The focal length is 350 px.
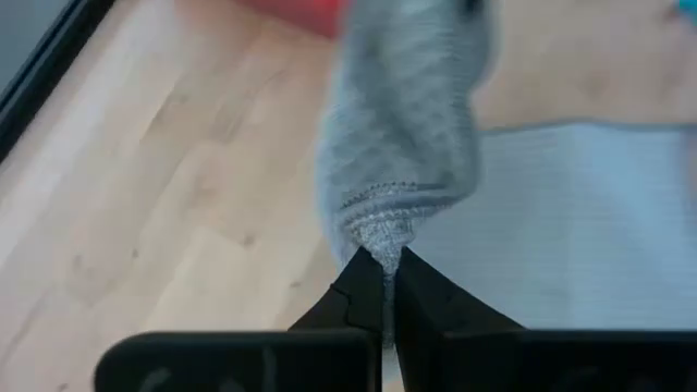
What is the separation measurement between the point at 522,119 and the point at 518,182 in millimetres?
51

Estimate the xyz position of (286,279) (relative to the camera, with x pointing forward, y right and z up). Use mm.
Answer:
(268, -49, -61)

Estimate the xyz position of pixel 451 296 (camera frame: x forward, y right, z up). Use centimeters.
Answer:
(7.0, 2.0, -2.0)

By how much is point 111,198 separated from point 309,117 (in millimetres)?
185

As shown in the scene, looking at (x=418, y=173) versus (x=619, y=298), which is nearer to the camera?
(x=418, y=173)

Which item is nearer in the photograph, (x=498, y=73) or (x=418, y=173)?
(x=418, y=173)

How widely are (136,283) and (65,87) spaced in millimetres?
207

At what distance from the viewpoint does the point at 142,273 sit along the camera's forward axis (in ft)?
0.930

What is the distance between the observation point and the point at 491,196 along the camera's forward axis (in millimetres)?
263

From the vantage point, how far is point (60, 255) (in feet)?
0.970

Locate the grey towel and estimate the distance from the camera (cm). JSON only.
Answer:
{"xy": [377, 227], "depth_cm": 10.1}

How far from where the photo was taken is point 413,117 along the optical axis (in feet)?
0.361

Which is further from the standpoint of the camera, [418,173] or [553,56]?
[553,56]

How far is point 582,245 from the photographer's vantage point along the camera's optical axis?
0.248 metres

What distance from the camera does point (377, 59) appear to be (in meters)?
0.110

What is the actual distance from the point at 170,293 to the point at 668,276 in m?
0.362

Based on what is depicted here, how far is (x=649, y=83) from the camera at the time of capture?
0.267m

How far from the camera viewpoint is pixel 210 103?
1.015ft
